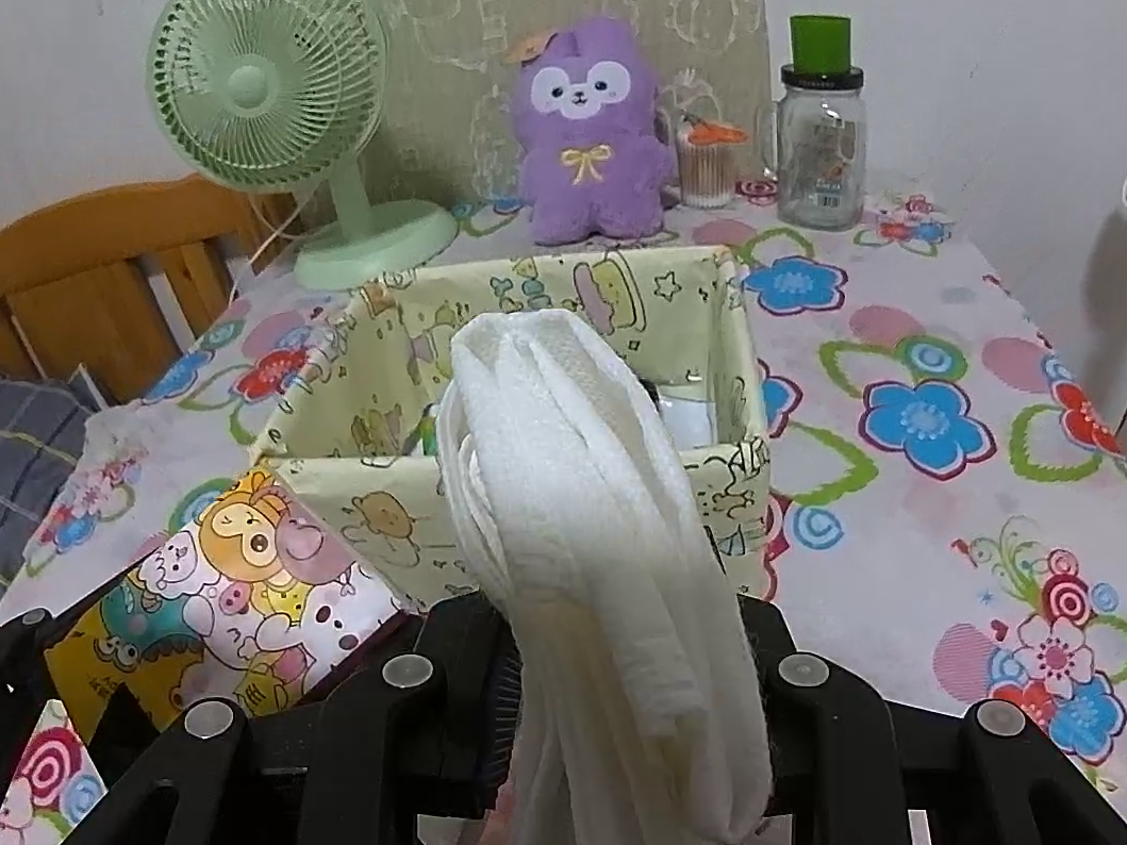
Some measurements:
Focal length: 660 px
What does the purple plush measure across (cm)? About 12.5 centimetres across.
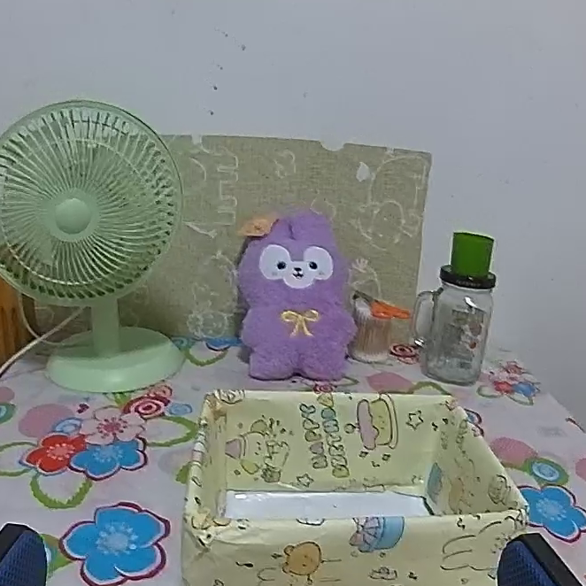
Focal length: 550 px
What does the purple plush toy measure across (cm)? About 12.3 centimetres across.
